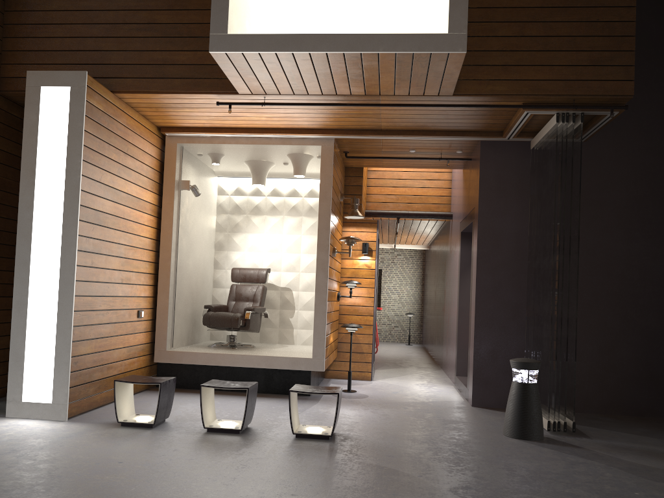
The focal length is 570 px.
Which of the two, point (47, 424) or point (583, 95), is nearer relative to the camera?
point (47, 424)

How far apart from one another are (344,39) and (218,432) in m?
3.33

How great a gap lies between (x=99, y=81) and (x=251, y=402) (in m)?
3.44

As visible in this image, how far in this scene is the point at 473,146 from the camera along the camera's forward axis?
6960 millimetres

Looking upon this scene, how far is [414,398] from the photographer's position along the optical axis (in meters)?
6.89

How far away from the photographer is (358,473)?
12.6 ft

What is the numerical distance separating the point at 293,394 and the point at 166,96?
314cm

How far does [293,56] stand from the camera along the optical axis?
15.0 feet

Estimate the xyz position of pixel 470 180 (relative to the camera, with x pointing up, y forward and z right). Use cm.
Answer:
(124, 734, 177)

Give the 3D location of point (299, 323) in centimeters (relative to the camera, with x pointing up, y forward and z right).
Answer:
(-66, 828, -46)

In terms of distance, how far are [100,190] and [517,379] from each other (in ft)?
13.9

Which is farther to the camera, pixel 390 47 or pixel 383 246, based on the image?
pixel 383 246

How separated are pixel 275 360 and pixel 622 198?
14.2ft

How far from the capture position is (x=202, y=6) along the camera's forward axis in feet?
18.1

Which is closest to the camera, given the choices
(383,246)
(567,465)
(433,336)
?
(567,465)

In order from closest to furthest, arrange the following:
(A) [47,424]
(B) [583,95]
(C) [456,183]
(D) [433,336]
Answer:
(A) [47,424], (B) [583,95], (C) [456,183], (D) [433,336]

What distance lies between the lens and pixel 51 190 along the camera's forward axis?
16.7ft

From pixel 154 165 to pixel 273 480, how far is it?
4.29 meters

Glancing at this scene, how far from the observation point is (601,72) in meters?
5.15

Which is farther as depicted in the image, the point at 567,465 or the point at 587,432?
the point at 587,432

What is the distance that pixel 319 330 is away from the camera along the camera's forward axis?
6565 millimetres

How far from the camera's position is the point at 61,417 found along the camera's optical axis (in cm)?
499

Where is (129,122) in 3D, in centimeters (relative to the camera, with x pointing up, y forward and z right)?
(161, 595, -210)
